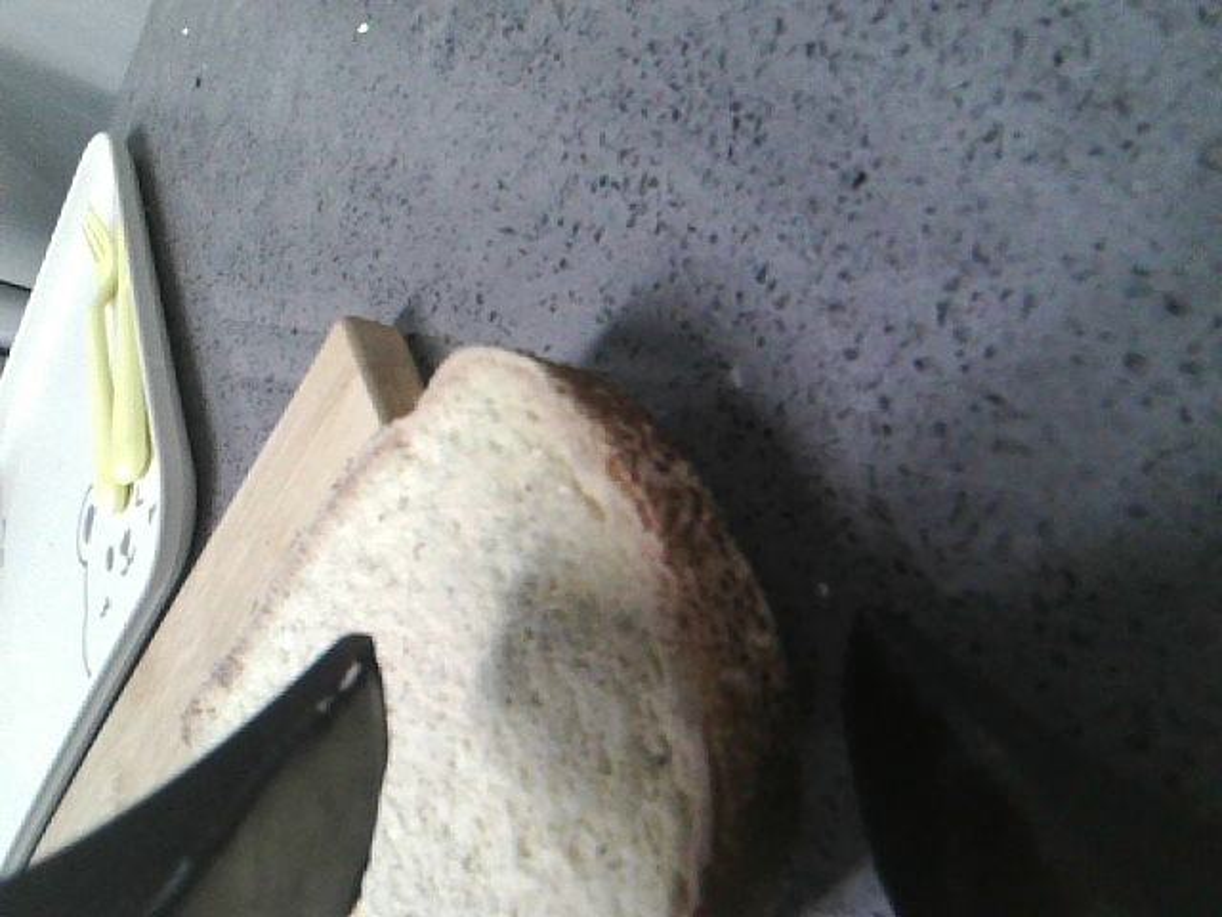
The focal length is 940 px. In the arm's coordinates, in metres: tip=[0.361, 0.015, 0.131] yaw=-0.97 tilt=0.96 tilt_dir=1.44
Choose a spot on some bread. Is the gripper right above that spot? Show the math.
Bread: at (548, 583)
Spot straight below the gripper: (638, 694)
Gap right in the image ≈ -0.017 m
Gap up in the image ≈ 0.014 m
Image right, in the arm's axes = (cos(yaw), sin(yaw)) = (cos(-0.97), sin(-0.97)) = (0.565, -0.825)
Image up, in the arm's axes = (-sin(yaw), cos(yaw)) = (0.825, 0.565)
Move = gap right × image right + gap up × image up = -0.017 × (0.565, -0.825) + 0.014 × (0.825, 0.565) = (0.002, 0.022) m
New position = tip + move = (0.361, 0.015) + (0.002, 0.022) = (0.363, 0.037) m
Length of the move = √(0.002² + 0.022²) = 0.022 m
Lined up (within 0.02 m)? 0.022 ≥ 0.02, so no
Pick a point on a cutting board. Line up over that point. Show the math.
Cutting board: at (363, 381)
Spot straight below the gripper: (638, 694)
Gap right in the image ≈ -0.101 m
Gap up in the image ≈ 0.065 m
Image right, in the arm's axes = (cos(yaw), sin(yaw)) = (cos(-0.97), sin(-0.97)) = (0.565, -0.825)
Image up, in the arm's axes = (-sin(yaw), cos(yaw)) = (0.825, 0.565)
Move = gap right × image right + gap up × image up = -0.101 × (0.565, -0.825) + 0.065 × (0.825, 0.565) = (-0.003, 0.120) m
New position = tip + move = (0.361, 0.015) + (-0.003, 0.120) = (0.358, 0.135) m
Length of the move = √((-0.003)² + 0.120²) = 0.120 m
Lined up before the move (within 0.02 m)? 0.120 ≥ 0.02, so no
